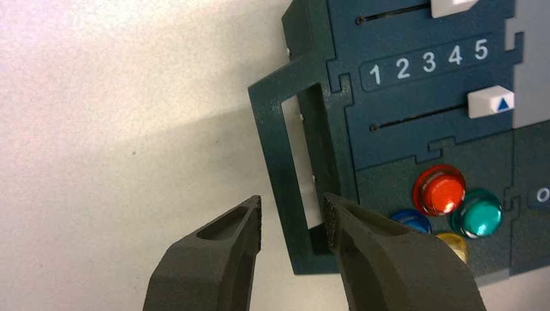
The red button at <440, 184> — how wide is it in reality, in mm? 28 mm
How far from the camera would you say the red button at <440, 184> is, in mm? 158 mm
